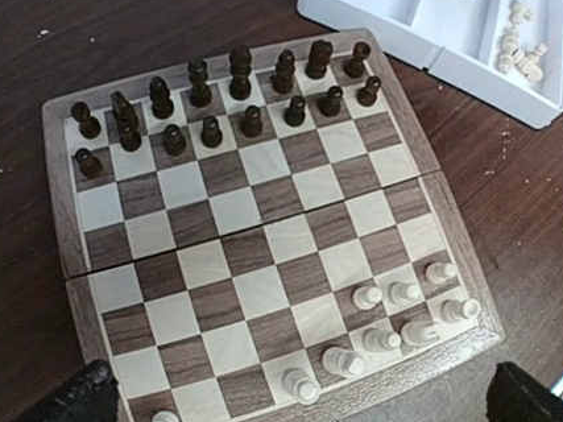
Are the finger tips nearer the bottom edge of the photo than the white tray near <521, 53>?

yes

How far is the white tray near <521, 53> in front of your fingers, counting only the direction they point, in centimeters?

35.9 cm

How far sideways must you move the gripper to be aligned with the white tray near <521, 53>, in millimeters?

right: 223 mm

